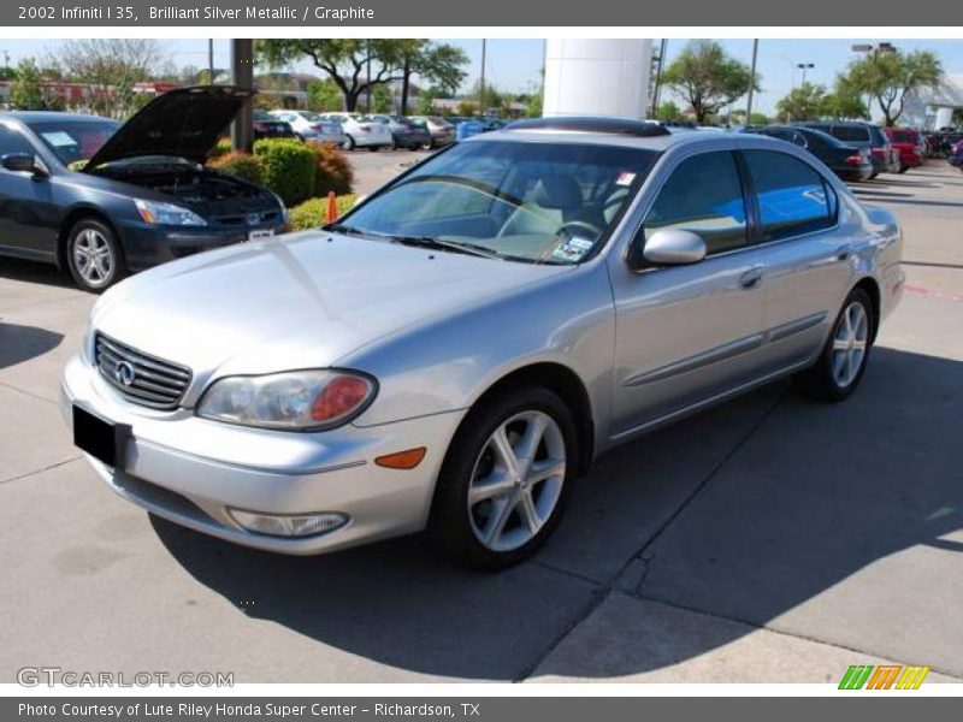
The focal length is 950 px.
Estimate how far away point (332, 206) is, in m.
9.703
